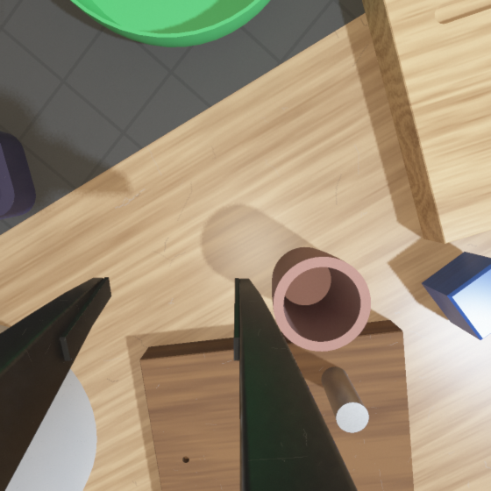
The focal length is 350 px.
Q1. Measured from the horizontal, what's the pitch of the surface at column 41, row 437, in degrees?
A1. 86

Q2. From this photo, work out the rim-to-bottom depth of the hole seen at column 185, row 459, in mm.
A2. 3

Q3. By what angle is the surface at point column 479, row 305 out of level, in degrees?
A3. 0

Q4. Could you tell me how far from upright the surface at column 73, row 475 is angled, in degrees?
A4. 4

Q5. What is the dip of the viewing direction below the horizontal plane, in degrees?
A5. 83

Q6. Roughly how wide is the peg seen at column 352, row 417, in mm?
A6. 15

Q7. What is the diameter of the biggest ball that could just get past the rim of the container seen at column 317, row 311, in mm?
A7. 35

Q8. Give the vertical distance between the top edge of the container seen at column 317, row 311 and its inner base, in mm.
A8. 49

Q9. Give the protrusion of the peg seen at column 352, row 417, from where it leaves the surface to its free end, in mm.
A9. 35

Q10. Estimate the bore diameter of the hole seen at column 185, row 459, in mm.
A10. 4

